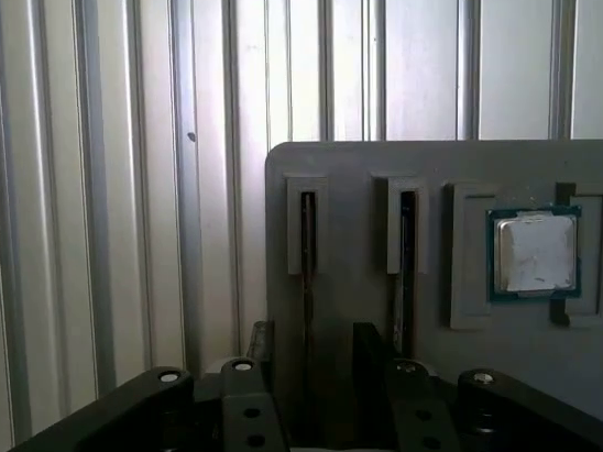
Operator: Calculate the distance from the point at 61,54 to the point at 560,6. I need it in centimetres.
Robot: 21
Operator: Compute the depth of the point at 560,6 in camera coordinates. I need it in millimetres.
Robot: 181
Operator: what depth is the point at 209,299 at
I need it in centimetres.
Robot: 19
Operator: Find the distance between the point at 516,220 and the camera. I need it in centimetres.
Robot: 17
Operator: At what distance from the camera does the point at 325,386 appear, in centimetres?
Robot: 18
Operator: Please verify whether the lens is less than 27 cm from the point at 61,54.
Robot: yep
